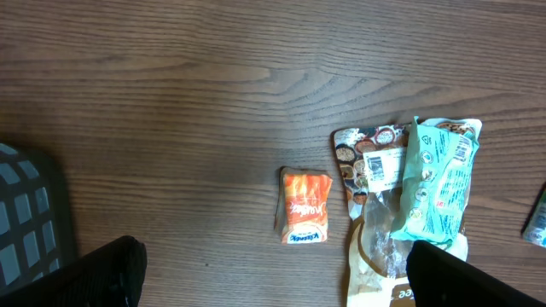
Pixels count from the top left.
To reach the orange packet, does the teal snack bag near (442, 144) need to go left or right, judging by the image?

left

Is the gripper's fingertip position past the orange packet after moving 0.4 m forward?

Yes.

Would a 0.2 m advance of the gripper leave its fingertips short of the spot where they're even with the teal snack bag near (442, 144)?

No.

